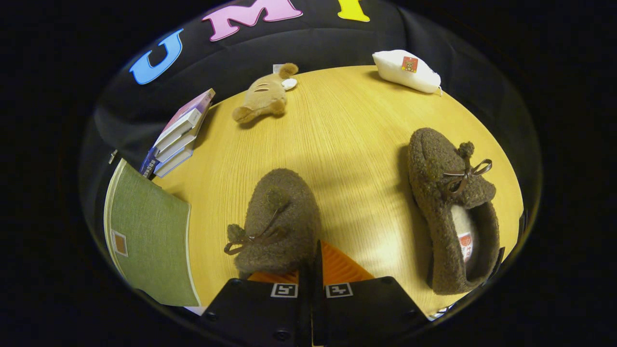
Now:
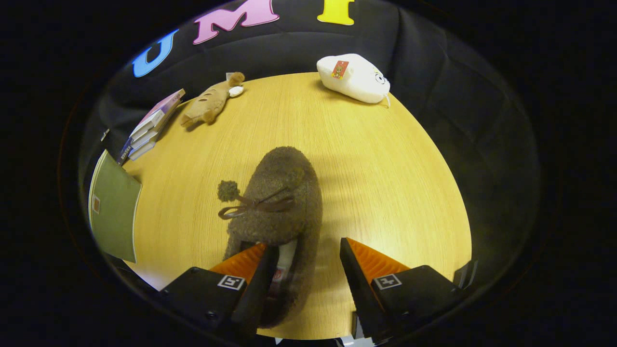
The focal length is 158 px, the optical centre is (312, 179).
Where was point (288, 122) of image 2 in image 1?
[382, 109]
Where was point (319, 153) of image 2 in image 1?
hidden
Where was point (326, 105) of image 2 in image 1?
[399, 94]
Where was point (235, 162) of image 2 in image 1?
[358, 149]
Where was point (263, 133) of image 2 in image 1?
[367, 120]
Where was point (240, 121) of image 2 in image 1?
[323, 110]
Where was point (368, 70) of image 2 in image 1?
[422, 65]
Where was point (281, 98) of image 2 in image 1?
[351, 89]
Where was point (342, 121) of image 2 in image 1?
[424, 108]
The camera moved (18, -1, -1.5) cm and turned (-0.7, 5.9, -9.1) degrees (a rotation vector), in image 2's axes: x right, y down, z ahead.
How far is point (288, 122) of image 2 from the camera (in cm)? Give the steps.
Same point in image 1: (382, 109)
Lens distortion: too large to triangulate
Depth by eye ≈ 28.6 cm
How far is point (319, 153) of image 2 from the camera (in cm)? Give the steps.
Same point in image 1: hidden, so can't triangulate
Depth by eye ≈ 23.7 cm
